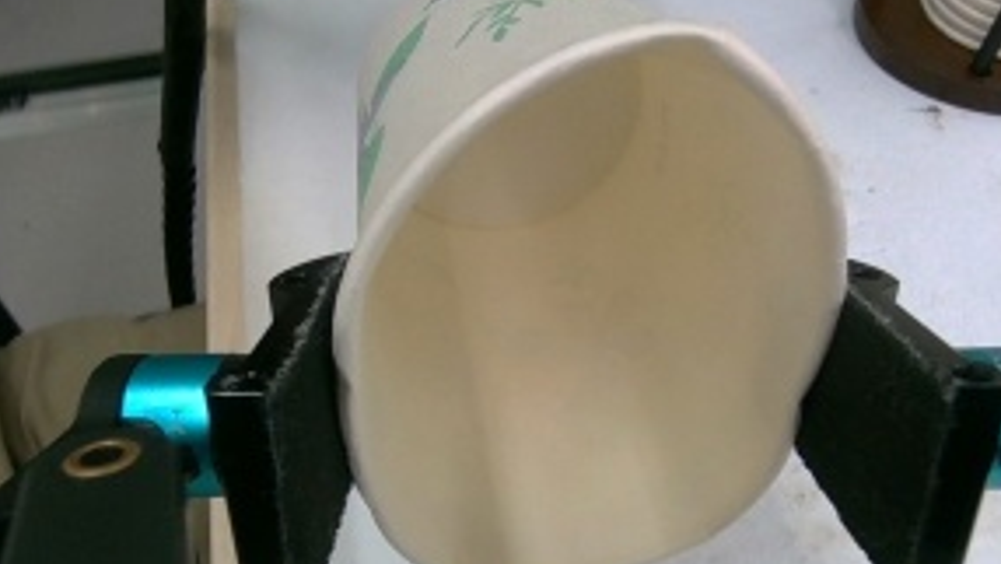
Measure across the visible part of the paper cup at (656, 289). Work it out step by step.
Physical size ≈ 5.4 cm
Edge pixels: (350, 257), (833, 309)
Size in pixels = √((833 - 350)² + (309 - 257)²) = 486 px
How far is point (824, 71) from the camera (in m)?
0.300
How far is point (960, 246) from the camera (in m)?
0.246
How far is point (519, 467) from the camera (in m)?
0.107
